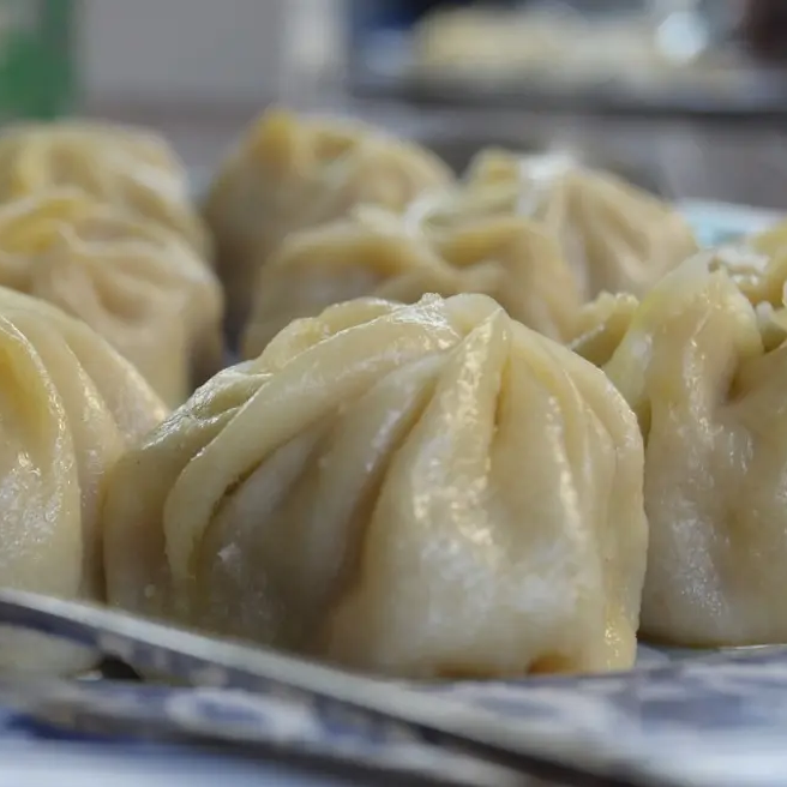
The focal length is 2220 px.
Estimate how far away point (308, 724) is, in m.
0.212
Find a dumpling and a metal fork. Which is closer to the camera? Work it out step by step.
Dumpling: at (395, 498), depth: about 25.2 cm
Metal fork: at (70, 624), depth: about 22.3 cm
Depths: 22.3 < 25.2
Closer: metal fork
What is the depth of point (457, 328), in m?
0.268
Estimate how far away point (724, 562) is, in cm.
27.6
